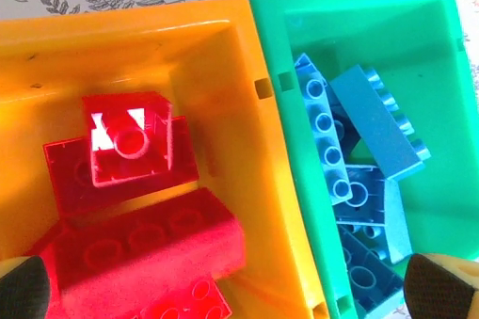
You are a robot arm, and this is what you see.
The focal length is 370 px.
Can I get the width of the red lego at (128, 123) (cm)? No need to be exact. around 3 cm
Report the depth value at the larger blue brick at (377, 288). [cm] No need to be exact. around 18 cm
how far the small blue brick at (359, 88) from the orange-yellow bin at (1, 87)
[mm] around 172 mm
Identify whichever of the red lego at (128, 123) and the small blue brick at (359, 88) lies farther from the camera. the small blue brick
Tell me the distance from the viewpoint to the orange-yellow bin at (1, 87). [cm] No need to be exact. around 14 cm
